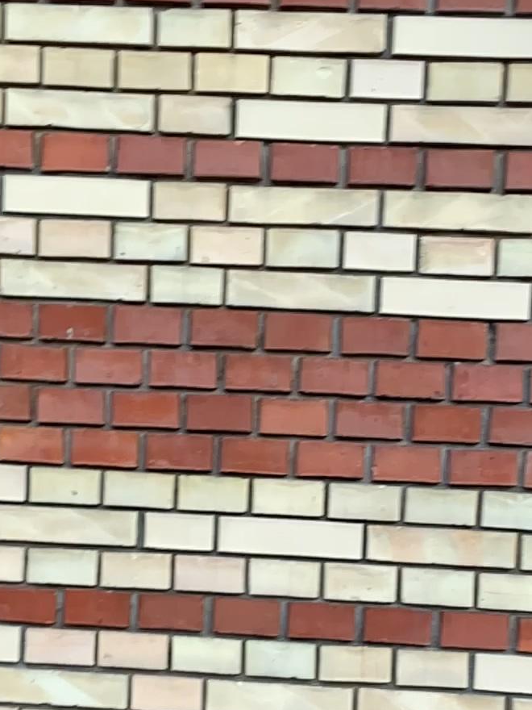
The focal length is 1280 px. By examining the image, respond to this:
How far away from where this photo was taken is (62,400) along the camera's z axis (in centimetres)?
221

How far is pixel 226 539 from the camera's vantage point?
2172 millimetres

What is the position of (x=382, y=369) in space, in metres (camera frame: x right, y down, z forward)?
(0.20, 0.03, 2.16)

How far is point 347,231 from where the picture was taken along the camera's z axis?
7.12ft

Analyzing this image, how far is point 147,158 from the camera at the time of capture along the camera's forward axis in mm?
2204

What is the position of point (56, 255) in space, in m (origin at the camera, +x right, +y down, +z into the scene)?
(-0.35, -0.17, 2.21)

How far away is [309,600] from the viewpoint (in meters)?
2.15

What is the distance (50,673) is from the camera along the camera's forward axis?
220cm

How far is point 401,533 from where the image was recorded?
84.2 inches

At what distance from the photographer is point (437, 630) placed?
2127mm

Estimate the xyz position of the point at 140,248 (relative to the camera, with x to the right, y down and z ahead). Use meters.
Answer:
(-0.21, -0.18, 2.20)

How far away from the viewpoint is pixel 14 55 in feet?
7.32
